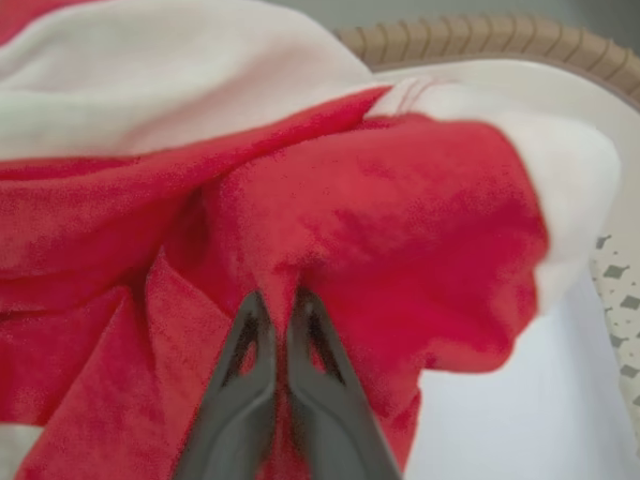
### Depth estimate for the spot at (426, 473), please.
0.209 m.

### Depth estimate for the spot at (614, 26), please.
0.408 m.

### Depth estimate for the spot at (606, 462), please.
0.215 m.

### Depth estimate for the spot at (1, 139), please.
0.094 m.

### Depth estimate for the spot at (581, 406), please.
0.223 m.

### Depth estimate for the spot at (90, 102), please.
0.101 m.

